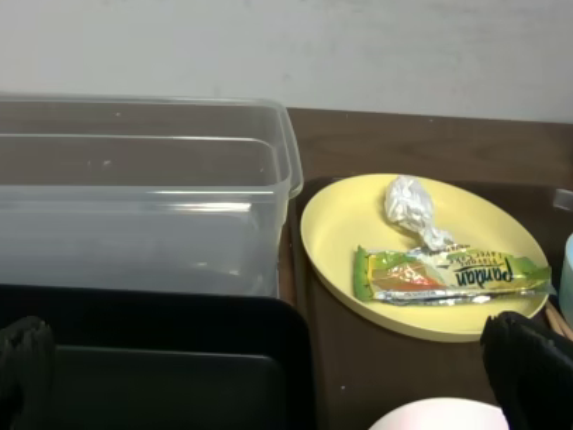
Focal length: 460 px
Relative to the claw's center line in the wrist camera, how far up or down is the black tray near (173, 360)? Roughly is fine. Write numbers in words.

six inches down

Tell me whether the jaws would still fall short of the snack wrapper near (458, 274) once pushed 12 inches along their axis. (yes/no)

no

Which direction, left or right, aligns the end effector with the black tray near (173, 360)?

left

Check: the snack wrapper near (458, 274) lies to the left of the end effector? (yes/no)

no

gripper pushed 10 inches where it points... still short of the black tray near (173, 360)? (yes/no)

no

